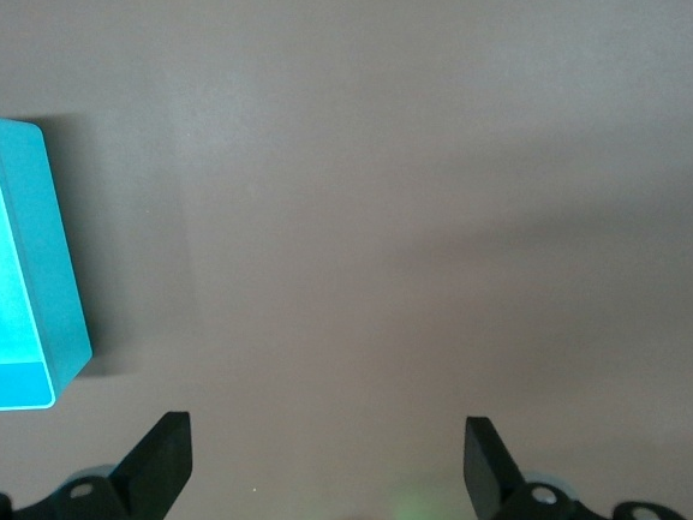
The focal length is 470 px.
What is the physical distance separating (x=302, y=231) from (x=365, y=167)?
110mm

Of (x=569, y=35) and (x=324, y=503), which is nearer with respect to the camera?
(x=569, y=35)

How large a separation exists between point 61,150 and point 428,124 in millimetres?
432

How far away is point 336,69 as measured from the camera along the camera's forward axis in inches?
20.83

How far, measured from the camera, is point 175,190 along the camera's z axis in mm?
565

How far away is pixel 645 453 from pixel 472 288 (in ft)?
1.218

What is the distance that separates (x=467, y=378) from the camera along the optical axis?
62.7 centimetres

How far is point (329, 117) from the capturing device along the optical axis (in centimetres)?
54.2

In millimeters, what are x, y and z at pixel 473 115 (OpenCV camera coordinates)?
(149, -168, 541)

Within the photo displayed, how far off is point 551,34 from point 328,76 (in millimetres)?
256

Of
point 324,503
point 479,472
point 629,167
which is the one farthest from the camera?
point 324,503

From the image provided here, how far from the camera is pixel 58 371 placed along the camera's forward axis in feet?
1.778

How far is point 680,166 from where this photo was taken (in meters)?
0.553

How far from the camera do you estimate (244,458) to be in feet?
2.169

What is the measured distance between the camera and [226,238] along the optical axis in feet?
1.903

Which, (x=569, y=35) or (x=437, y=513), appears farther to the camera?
(x=437, y=513)

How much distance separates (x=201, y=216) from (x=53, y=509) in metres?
0.498

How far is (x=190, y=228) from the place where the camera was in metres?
0.577

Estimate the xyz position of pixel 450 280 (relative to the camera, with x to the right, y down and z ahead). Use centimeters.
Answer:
(13.4, 2.6, 59.1)

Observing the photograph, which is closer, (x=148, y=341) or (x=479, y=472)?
(x=479, y=472)

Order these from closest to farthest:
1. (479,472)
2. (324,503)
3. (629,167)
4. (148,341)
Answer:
(479,472) < (629,167) < (148,341) < (324,503)

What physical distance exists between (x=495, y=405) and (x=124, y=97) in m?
0.611

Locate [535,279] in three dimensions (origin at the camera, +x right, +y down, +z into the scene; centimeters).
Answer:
(24.2, 2.5, 59.0)
